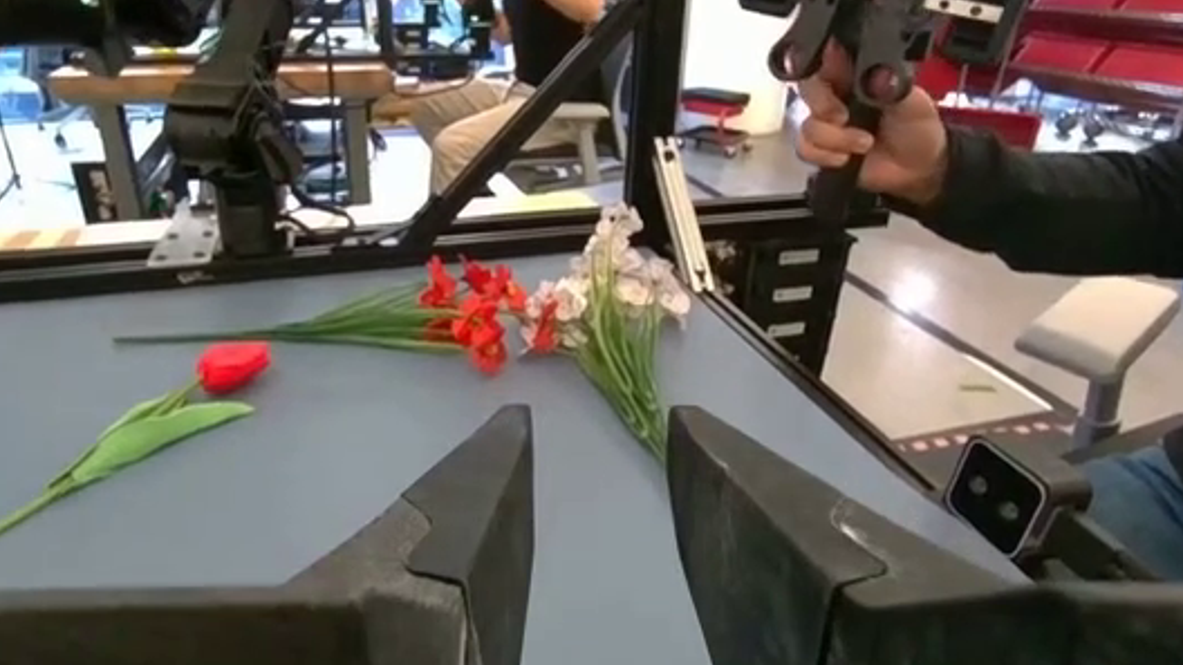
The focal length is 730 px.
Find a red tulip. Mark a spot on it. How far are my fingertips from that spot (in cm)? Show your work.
Where the fingertips would meet: pixel (601, 442), depth ≈ 11.0 cm
Red tulip: pixel (236, 361), depth ≈ 45.7 cm
Forward = object depth - fingertip depth = 45.7 - 11.0 = 34.7 cm
Right of the fingertips ≈ -19.8 cm
Down from the fingertips ≈ 1.0 cm
Distance = √(forward² + right² + down²) = √(34.7² + (-19.8)² + 1.0²) = 40.0 cm
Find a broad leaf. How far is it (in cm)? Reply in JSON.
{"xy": [146, 435], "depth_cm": 40.5}
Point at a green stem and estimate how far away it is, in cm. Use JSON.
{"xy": [61, 491], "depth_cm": 37.2}
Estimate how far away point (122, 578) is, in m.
0.33
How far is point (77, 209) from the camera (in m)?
3.06
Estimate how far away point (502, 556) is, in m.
0.07
